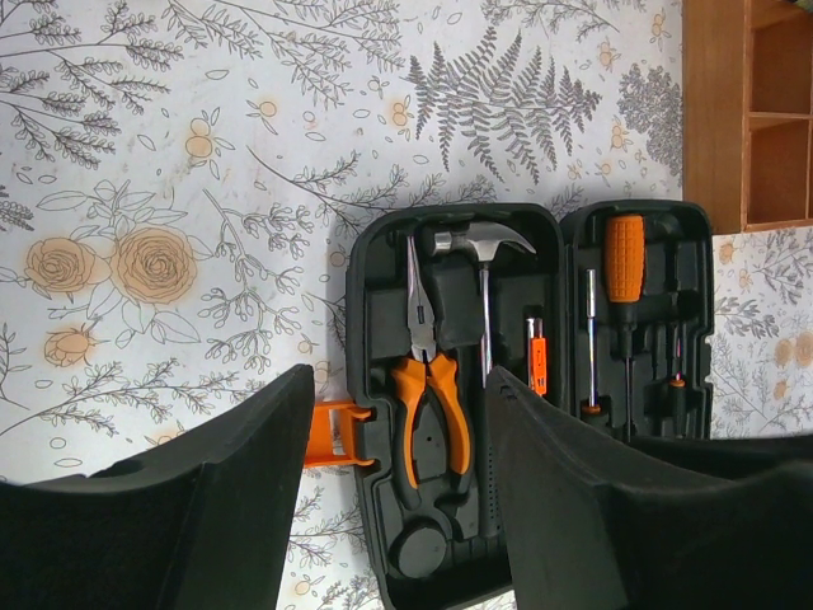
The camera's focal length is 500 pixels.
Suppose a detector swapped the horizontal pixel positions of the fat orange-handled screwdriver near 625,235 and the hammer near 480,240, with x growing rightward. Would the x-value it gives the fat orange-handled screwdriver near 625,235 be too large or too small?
Too small.
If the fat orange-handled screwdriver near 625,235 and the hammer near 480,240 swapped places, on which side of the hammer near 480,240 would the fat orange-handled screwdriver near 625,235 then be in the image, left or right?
Left.
